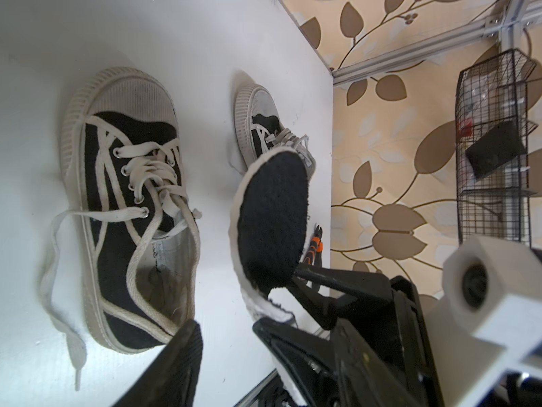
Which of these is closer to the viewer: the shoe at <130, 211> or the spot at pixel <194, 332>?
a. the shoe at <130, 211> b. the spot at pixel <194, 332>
b
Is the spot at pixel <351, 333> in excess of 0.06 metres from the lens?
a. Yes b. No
a
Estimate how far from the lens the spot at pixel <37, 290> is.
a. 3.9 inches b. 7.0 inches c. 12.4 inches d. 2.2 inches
b
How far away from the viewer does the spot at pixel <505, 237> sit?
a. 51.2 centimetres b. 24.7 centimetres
a
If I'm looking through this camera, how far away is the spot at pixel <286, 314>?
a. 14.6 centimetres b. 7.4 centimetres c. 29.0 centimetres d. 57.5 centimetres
a
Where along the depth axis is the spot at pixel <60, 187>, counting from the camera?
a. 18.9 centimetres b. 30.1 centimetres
a
